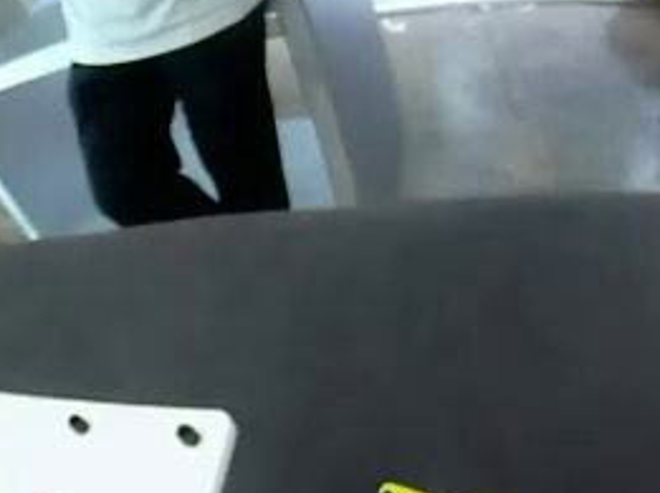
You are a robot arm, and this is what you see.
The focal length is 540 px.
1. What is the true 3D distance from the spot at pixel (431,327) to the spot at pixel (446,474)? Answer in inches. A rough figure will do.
4
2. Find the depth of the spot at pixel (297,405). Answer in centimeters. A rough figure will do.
29
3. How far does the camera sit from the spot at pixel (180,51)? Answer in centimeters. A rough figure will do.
79
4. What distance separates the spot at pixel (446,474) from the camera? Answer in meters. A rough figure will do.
0.24
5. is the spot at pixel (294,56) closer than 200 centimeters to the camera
yes
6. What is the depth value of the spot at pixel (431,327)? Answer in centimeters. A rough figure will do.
31
